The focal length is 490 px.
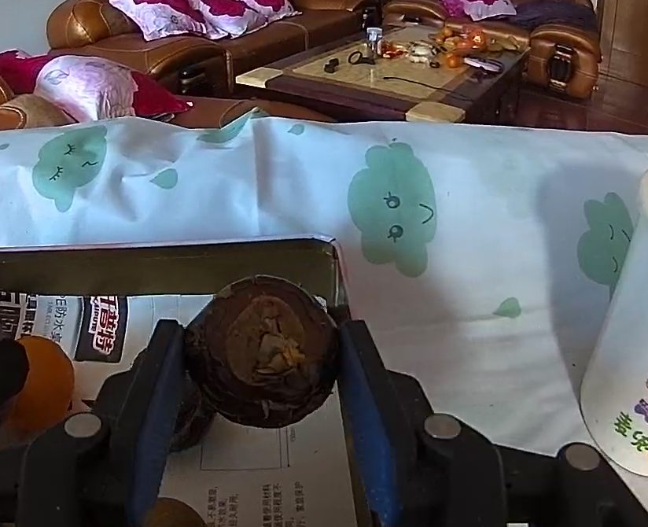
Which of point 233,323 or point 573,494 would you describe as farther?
point 233,323

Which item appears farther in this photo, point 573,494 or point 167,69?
point 167,69

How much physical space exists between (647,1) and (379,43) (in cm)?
299.1

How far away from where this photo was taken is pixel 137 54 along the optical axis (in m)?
1.795

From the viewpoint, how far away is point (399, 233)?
234 millimetres

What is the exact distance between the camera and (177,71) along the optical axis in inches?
73.68

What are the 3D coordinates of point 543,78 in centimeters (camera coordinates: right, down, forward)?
(145.1, -112.9, 271.6)

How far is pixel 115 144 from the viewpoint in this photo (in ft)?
0.816

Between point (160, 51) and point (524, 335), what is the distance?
2037 mm

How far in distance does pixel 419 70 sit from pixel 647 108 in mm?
2446

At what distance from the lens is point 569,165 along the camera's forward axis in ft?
0.789

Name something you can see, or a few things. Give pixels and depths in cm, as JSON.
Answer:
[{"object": "dark brown wrinkled fruit", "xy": [261, 352], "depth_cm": 10.8}]

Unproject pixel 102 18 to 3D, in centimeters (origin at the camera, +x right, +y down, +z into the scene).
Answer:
(-108.9, -122.0, 200.7)

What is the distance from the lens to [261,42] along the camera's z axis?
89.97 inches

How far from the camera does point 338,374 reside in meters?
0.115

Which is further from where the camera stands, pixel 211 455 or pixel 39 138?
pixel 39 138

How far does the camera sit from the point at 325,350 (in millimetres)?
112
